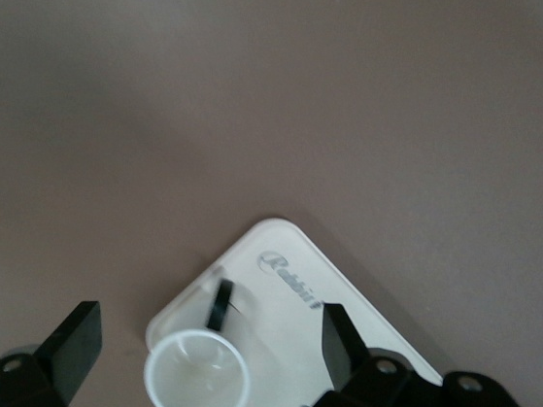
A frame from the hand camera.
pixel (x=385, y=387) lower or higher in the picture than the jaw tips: Lower.
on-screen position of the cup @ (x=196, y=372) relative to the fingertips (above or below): Below.
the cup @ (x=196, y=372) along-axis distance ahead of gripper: 0.226 m.
